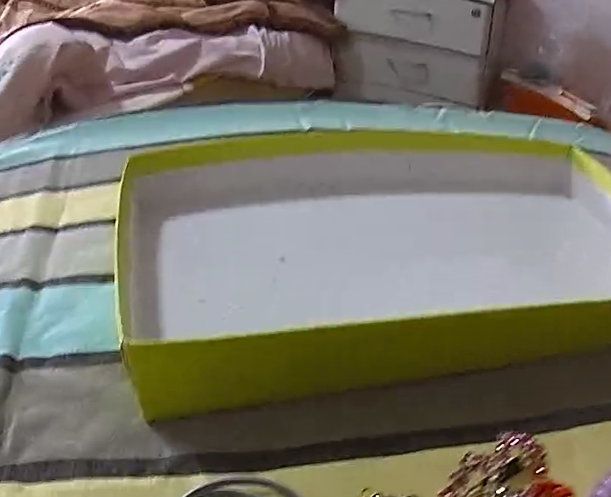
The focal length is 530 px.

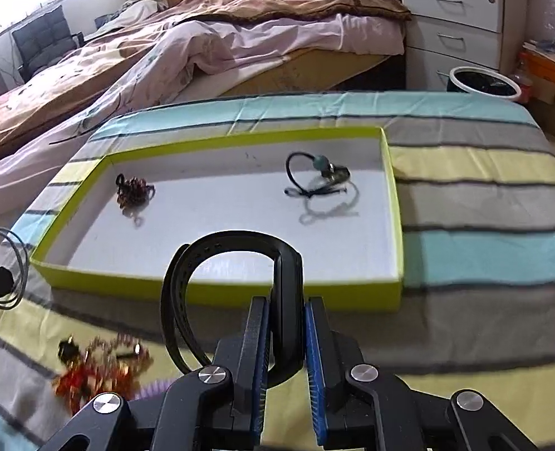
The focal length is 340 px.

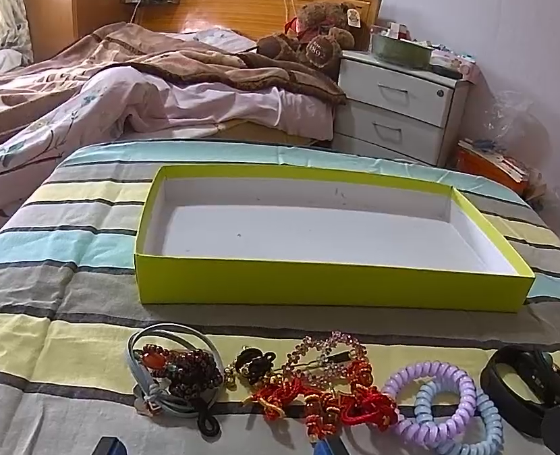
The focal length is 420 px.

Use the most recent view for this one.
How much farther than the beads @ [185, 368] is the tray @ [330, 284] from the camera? About 0.071 m
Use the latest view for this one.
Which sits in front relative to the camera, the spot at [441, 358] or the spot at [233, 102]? The spot at [441, 358]
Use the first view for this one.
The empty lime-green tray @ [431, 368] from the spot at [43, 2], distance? About 1.970 m
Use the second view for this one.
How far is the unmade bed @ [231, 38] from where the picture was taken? About 0.847 m
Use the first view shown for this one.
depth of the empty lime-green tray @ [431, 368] About 0.176 m
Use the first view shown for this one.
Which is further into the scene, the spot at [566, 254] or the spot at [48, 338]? The spot at [566, 254]
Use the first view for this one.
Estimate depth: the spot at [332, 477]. About 0.146 m
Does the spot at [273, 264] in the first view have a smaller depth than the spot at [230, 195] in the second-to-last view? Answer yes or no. Yes
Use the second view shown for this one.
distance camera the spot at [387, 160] About 0.237 m
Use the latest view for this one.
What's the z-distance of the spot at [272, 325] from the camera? About 0.234 m
